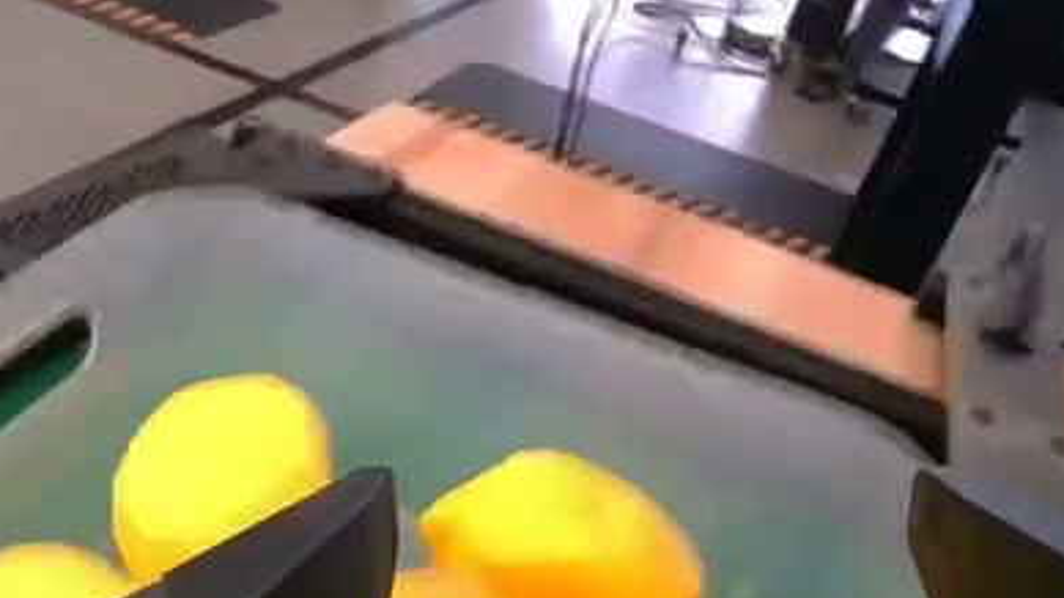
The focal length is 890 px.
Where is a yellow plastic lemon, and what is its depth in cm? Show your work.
Position in the image: (228, 445)
Opposite edges: (113, 514), (310, 406)
Apparent size = sqrt((310 - 113)**2 + (514 - 406)**2) = 225 px
True size ~ 4.8 cm
Distance = focal length * true size / apparent size = 890 * 4.8 / 225 = 19.0 cm
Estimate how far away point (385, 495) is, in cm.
10.1
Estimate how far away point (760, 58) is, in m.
3.344
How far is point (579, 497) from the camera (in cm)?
20.4
